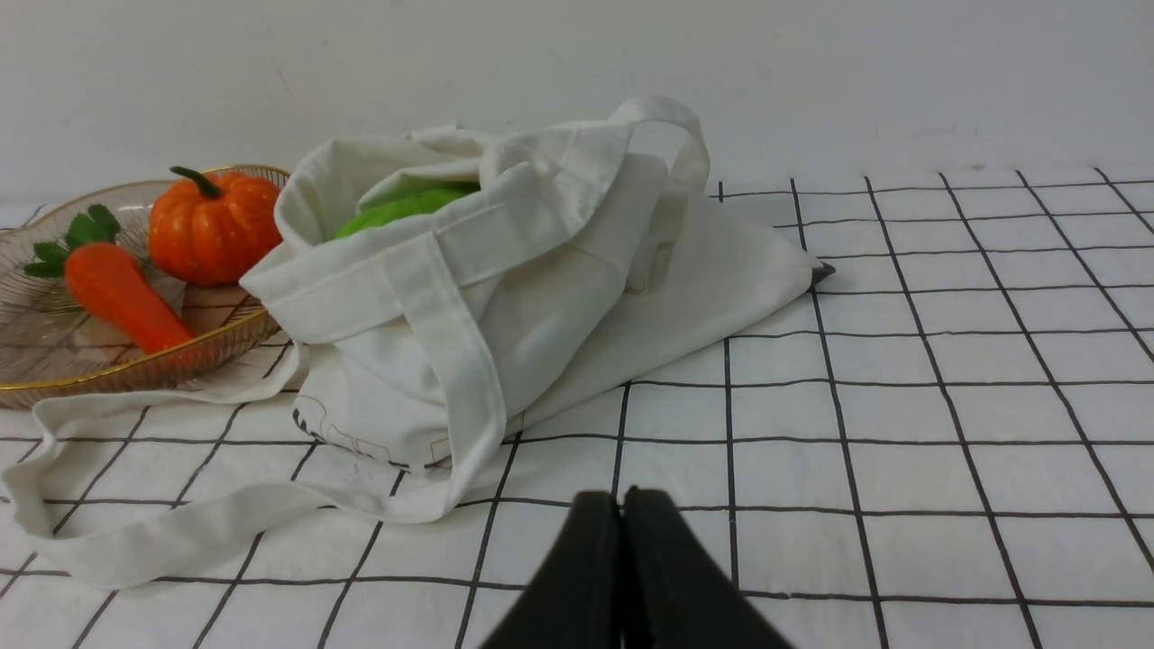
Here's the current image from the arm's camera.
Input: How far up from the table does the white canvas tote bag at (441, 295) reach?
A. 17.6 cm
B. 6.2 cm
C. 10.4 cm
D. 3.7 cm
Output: C
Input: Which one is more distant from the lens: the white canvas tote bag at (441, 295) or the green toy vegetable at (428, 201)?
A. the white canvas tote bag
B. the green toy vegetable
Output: B
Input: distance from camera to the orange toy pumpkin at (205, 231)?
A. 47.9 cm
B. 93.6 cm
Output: A
